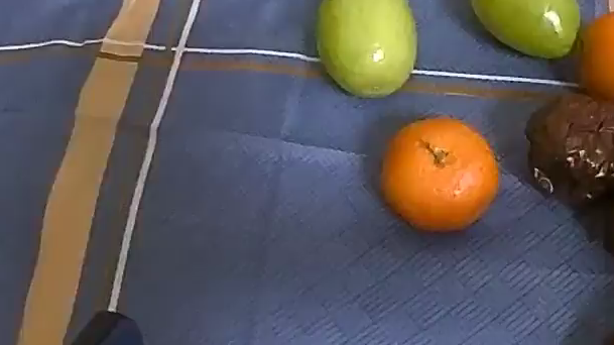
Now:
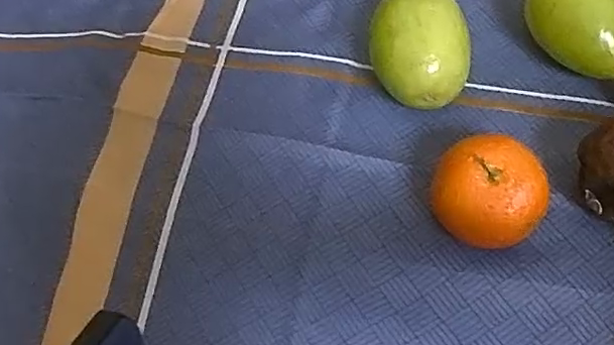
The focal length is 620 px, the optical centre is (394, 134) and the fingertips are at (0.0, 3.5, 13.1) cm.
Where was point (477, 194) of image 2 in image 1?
[425, 177]
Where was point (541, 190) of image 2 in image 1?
[490, 170]
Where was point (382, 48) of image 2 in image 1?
[328, 40]
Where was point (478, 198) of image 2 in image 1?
[426, 181]
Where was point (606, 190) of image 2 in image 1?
[555, 167]
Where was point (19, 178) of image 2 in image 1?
out of view
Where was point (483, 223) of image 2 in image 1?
[433, 206]
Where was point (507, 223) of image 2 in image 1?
[456, 205]
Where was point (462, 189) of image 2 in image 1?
[409, 173]
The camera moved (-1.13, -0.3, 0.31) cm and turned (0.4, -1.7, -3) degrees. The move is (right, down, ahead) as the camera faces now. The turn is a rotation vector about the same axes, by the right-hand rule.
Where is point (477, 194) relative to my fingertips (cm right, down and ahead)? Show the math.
Match in image 1: (425, 177)
Lens distortion: small
Without the rotation = (425, 177) rotated by (-0.4, 1.7, 3) degrees = (441, 183)
Parallax in x = 441 - 477 = -36 px
Pixels from centre = 441 - 394 = 47 px
Depth = (focal length * move right - pixels from centre * move ahead) / parallax = (620 * (-1.13) - 47 * 0.31) / (-36) = (-700.6 - 14.57) / (-36) = -715.17 / (-36) = 19.9 cm
Right of the camera = (x - centre x) * depth / focal length = (477 - 394) * 19.9 / 620 = 2.7 cm
Down from the camera = (y - centre y) * depth / focal length = (194 - 134) * 19.9 / 620 = 1.9 cm
Offset = (right, down, depth) - fingertips = (2.7, 1.9, 19.9) - (0.0, 3.5, 13.1) = (2.7, -1.6, 6.8) cm
Between the fingers? no
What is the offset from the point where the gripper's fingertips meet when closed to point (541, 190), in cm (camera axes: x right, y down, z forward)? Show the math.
Match in image 1: (490, 170)
Lens distortion: too large to triangulate
Depth: about 19.8 cm
Right of the camera = (x - centre x) * depth / focal length = (541 - 394) * 19.8 / 620 = 4.7 cm
Down from the camera = (y - centre y) * depth / focal length = (190 - 134) * 19.8 / 620 = 1.8 cm
Offset = (right, down, depth) - fingertips = (4.7, 1.8, 19.8) - (0.0, 3.5, 13.1) = (4.7, -1.7, 6.7) cm
Between the fingers? no
